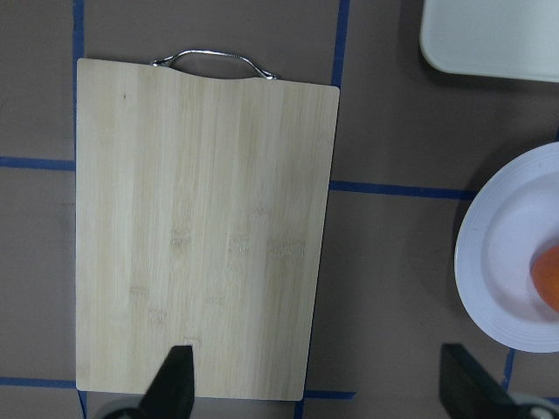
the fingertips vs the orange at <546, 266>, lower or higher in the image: lower
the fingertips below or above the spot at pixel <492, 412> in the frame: above
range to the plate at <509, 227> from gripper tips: 34 centimeters
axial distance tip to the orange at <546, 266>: 26 centimeters
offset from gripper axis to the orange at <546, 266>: 26 centimeters to the right, then 3 centimeters down
